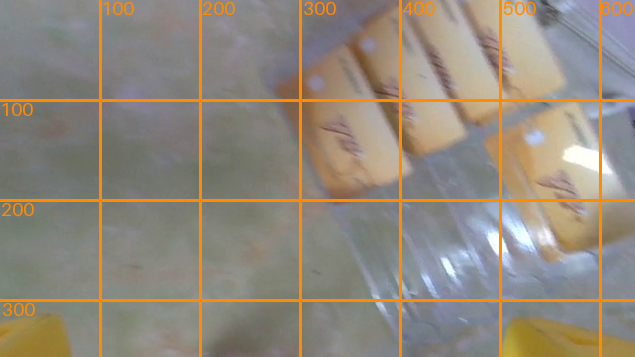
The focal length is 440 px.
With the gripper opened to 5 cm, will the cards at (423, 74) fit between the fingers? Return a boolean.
true
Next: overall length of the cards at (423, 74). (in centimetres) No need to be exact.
9
